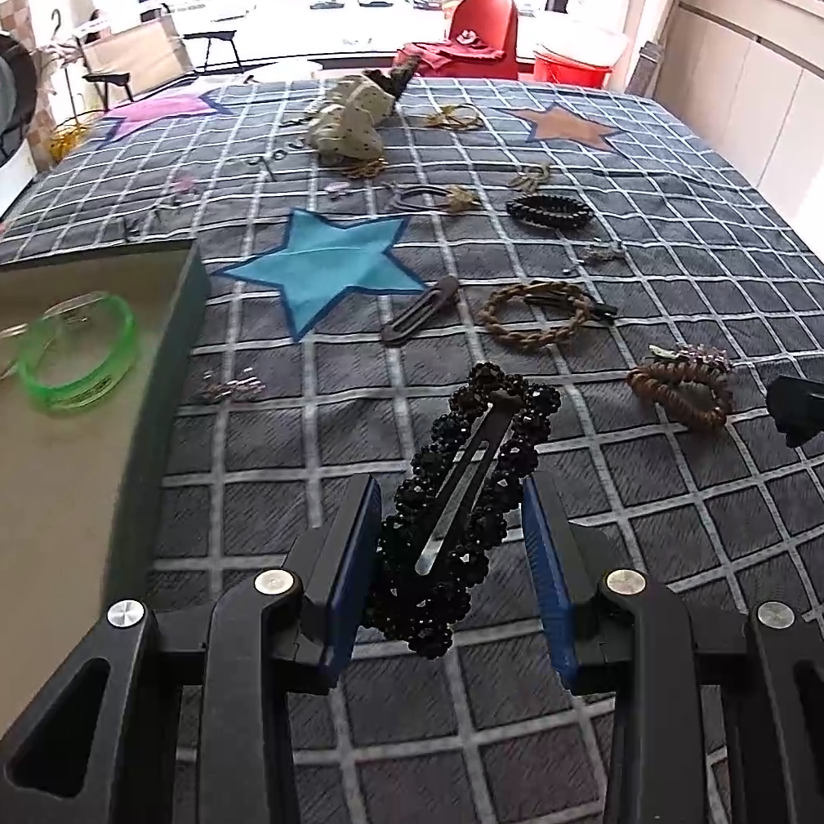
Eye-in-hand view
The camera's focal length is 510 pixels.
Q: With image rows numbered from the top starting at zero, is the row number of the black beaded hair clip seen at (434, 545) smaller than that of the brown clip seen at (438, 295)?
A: no
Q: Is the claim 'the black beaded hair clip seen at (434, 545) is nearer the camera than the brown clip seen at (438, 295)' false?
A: no
